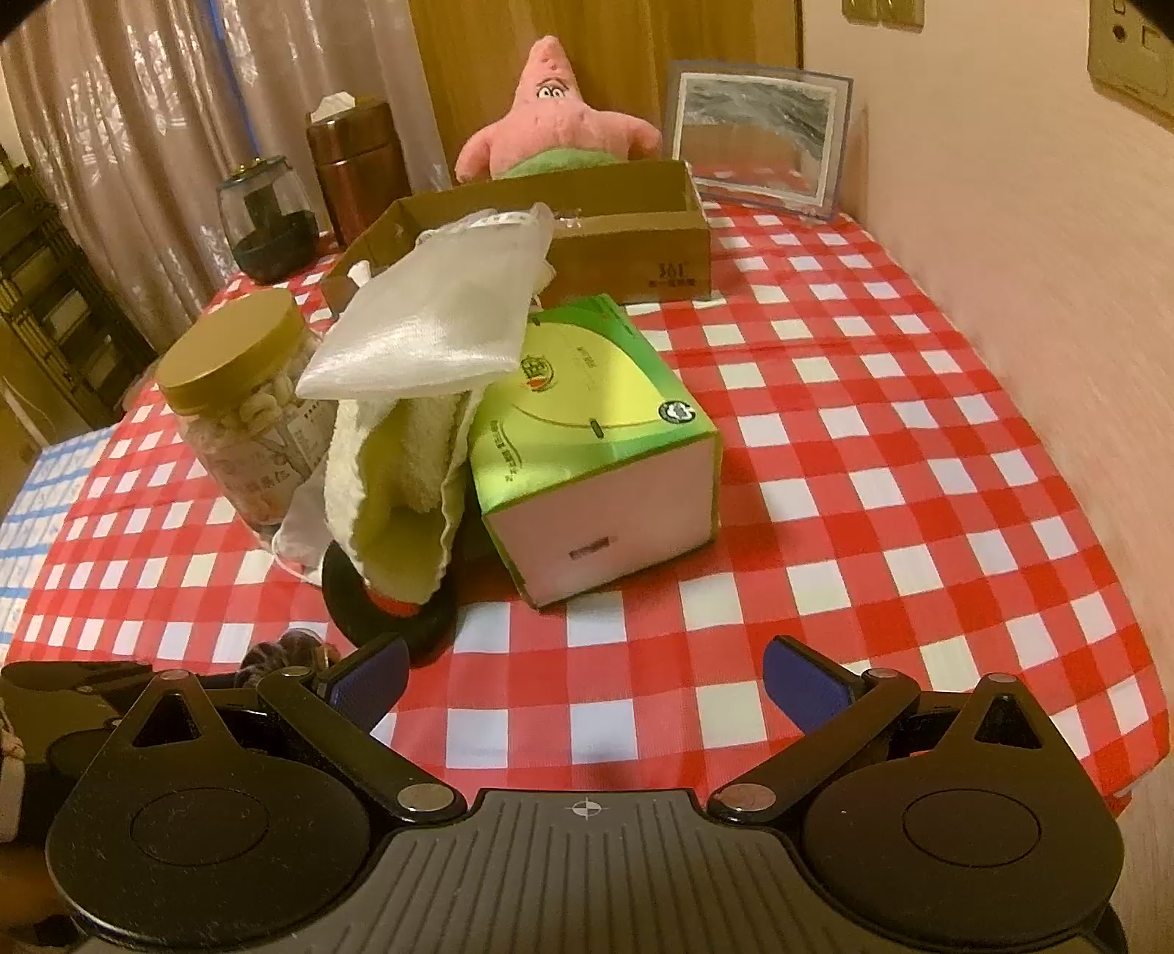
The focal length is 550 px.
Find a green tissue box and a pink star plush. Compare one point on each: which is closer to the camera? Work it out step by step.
Green tissue box: pixel (595, 441), depth ≈ 20.5 cm
Pink star plush: pixel (551, 125), depth ≈ 48.8 cm
Comparison: 20.5 < 48.8
Answer: green tissue box
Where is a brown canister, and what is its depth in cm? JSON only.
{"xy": [360, 169], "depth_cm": 51.1}
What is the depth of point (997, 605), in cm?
21.8
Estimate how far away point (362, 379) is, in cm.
18.2
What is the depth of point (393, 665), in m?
0.115
